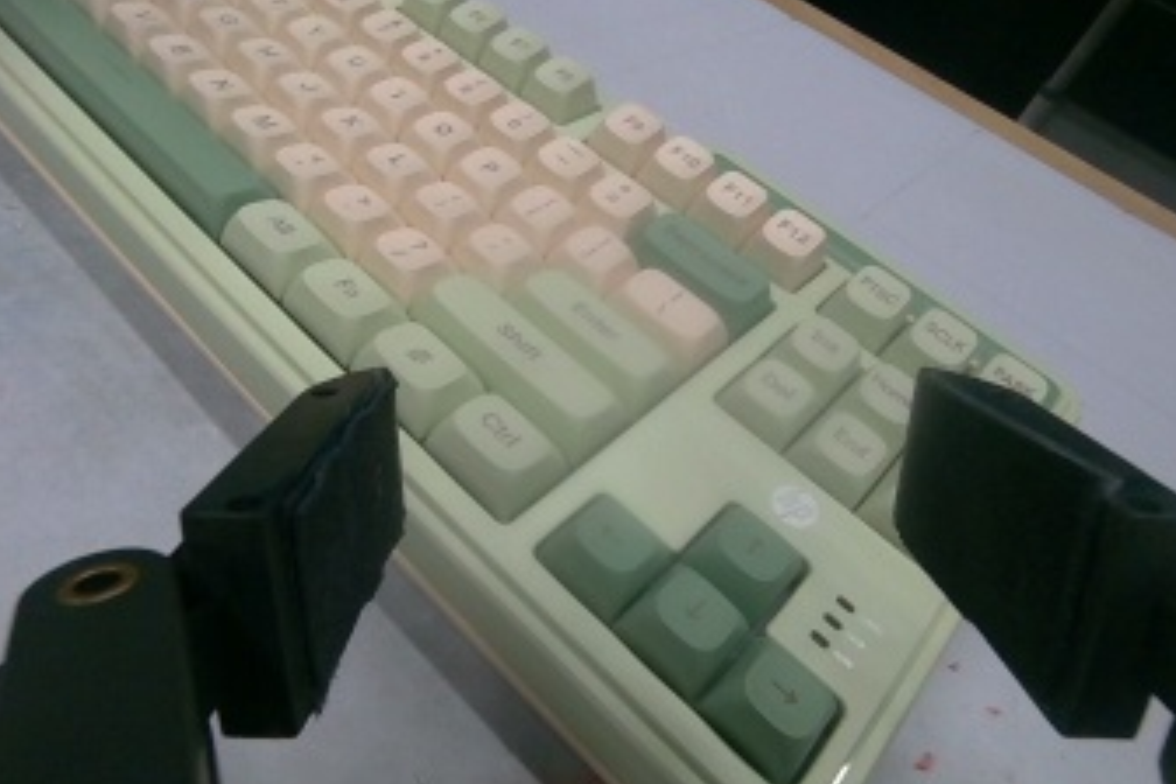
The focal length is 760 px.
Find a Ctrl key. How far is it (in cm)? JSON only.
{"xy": [491, 449], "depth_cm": 14.2}
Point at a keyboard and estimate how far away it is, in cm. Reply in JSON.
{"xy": [376, 190], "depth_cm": 18.8}
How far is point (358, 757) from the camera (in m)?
0.13
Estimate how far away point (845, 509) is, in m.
0.16
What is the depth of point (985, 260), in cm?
29.9
